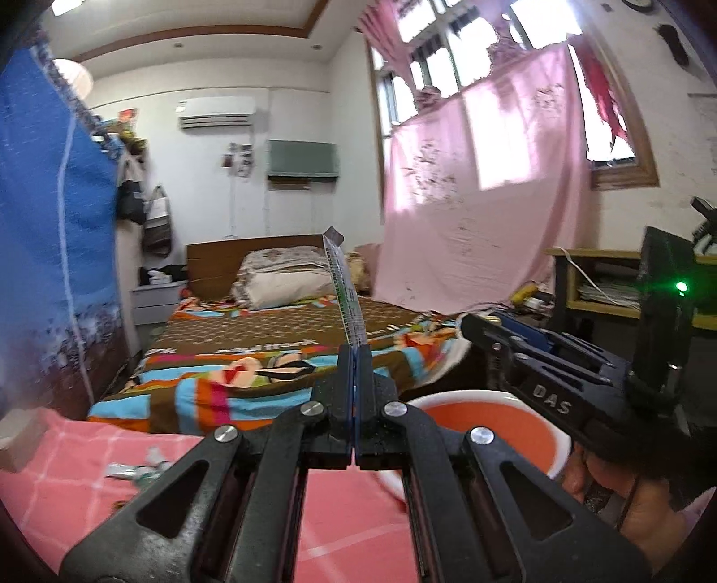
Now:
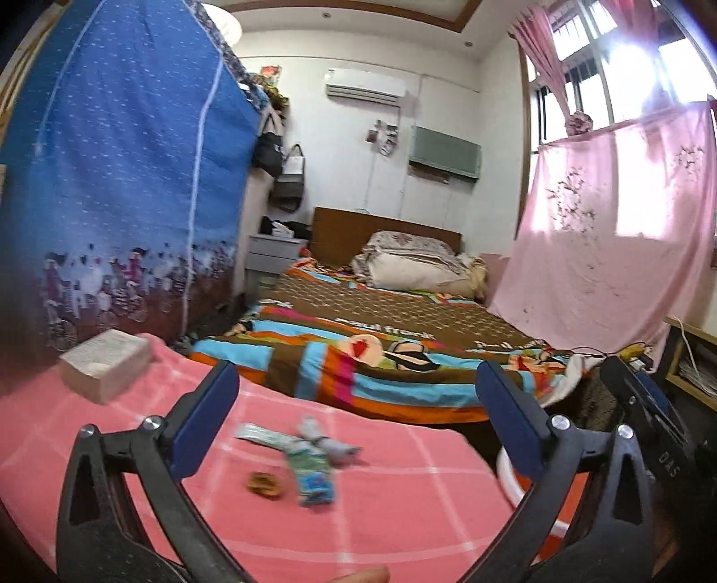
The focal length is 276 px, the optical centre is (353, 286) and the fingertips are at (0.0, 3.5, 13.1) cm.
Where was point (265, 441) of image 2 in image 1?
[124, 475]
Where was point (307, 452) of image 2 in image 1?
[147, 476]
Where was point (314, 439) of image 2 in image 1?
[157, 464]
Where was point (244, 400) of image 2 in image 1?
[111, 444]
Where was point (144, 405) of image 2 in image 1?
[43, 466]
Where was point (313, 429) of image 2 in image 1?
[156, 457]
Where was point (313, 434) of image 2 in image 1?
[156, 460]
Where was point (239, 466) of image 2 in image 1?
[108, 499]
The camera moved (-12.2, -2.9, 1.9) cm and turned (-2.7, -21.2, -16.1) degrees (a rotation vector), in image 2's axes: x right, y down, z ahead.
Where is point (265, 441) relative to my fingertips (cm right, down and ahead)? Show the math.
Same point in image 1: (124, 475)
Lens distortion: too large to triangulate
Depth by eye ≈ 23.0 cm
Right of the camera ≈ -8.7 cm
Down from the camera ≈ 15.3 cm
Offset = (right, down, depth) − fingertips = (-8.7, 15.3, 23.0) − (0.0, 3.5, 13.1) = (-8.7, 11.8, 9.9) cm
Would the fingertips close on that exact spot? no
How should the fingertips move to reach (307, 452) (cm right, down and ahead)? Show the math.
Same point in image 1: (147, 476)
Lens distortion: too large to triangulate
Depth by eye ≈ 21.4 cm
Right of the camera ≈ -4.2 cm
Down from the camera ≈ 15.0 cm
Offset = (right, down, depth) − fingertips = (-4.2, 15.0, 21.4) − (0.0, 3.5, 13.1) = (-4.2, 11.5, 8.3) cm
Would the fingertips close on that exact spot? no
